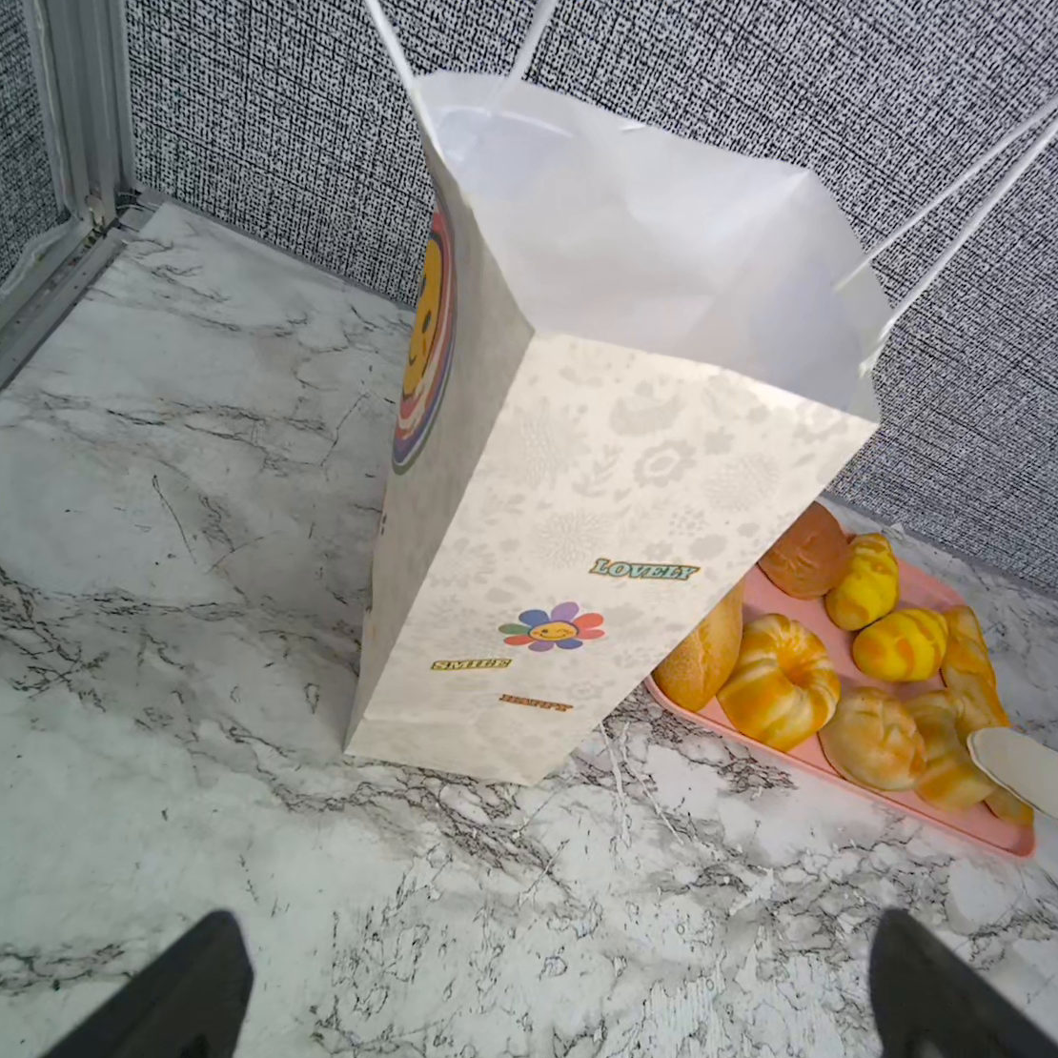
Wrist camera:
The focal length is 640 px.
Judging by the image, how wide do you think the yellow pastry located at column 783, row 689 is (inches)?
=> Something like 3 inches.
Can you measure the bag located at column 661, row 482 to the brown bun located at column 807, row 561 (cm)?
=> Looks like 41 centimeters.
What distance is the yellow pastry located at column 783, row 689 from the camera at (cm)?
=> Depth: 45 centimeters.
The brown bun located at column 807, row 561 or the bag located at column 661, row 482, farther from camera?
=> Looks like the brown bun.
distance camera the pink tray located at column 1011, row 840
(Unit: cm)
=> I'd say 53 centimeters.
